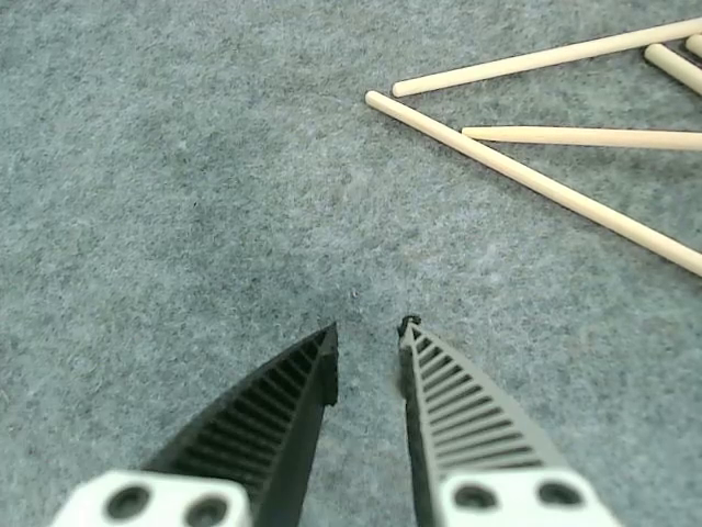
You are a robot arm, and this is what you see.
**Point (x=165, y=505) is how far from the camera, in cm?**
approximately 7 cm

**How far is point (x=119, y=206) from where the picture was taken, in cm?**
approximately 20 cm

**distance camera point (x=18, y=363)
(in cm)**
approximately 19 cm

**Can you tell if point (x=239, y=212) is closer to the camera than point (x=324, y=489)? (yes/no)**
no

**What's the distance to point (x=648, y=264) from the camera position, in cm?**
approximately 15 cm

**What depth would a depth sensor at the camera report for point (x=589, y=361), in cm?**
approximately 15 cm

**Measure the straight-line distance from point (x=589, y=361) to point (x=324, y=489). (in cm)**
approximately 9 cm

